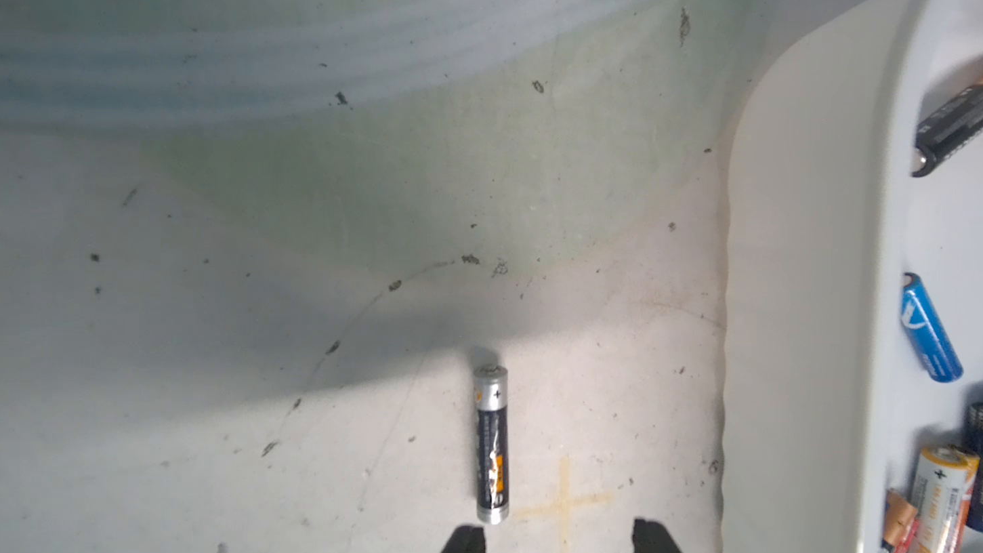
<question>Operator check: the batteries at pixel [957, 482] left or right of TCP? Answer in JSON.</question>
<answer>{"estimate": "right"}</answer>
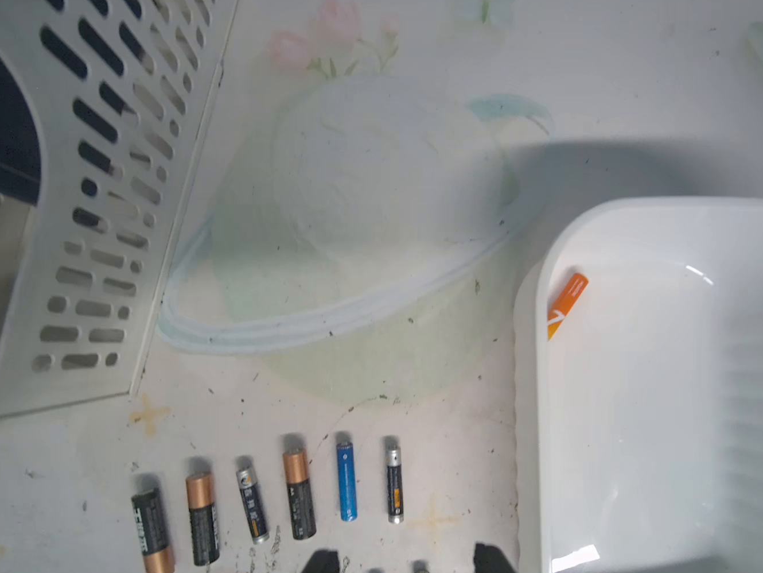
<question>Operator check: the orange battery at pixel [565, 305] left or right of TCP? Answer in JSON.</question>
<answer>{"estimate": "right"}</answer>
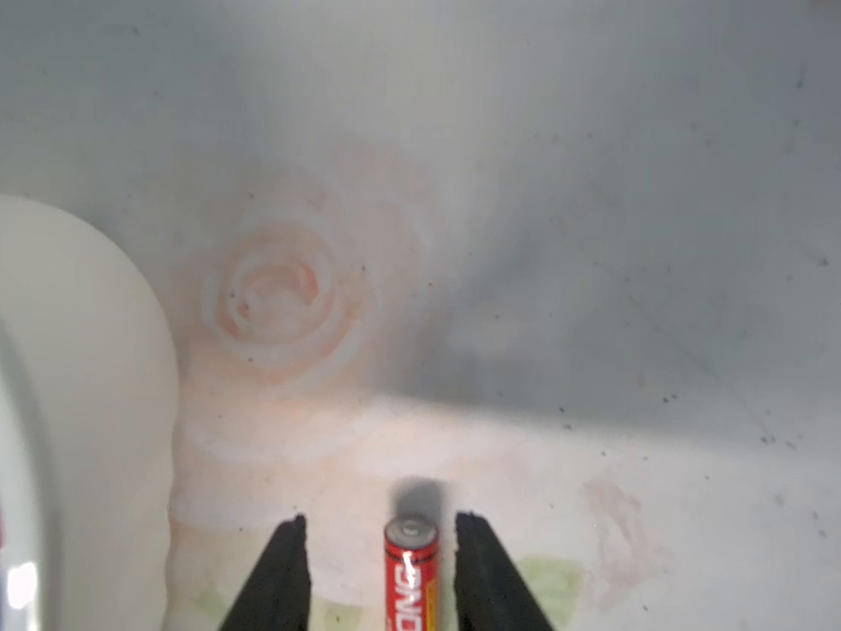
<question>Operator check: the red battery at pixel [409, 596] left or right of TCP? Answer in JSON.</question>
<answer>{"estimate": "right"}</answer>
